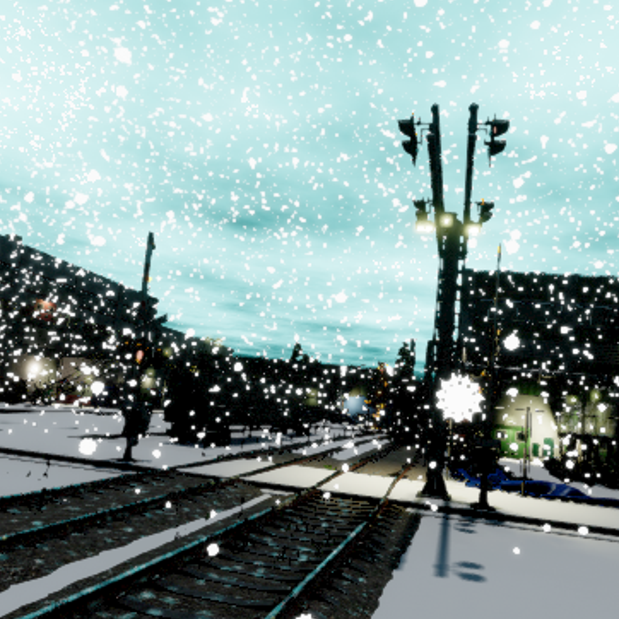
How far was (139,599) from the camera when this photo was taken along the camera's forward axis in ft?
22.4

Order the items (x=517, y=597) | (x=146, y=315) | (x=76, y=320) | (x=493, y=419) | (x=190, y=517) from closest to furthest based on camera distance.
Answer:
1. (x=517, y=597)
2. (x=190, y=517)
3. (x=146, y=315)
4. (x=493, y=419)
5. (x=76, y=320)

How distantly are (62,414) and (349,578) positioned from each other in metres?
41.3

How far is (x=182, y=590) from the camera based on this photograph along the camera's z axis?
7.22 m

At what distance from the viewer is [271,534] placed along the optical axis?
10555mm

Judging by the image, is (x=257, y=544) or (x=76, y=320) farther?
(x=76, y=320)

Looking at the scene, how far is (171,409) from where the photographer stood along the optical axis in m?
30.5

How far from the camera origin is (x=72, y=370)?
201 ft

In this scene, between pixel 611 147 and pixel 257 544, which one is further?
pixel 257 544

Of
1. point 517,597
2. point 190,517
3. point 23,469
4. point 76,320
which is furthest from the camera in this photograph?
point 76,320

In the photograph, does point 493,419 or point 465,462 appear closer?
point 465,462

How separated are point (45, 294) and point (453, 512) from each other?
54488 mm

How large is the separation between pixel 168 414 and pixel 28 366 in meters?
33.5

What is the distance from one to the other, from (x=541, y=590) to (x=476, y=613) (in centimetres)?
200

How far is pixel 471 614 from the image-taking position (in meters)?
7.36

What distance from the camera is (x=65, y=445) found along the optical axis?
21.1 meters

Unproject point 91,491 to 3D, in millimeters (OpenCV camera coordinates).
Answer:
(-5046, 4312, 13233)

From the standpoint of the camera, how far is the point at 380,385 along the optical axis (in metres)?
73.0

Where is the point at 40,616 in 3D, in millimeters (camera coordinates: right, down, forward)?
(-2627, 3045, 5573)

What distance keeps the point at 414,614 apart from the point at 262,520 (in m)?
4.72

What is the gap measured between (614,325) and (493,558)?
123ft

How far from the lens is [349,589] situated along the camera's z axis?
7846 millimetres

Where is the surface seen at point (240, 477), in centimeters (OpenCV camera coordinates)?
(-199, 509, 1653)
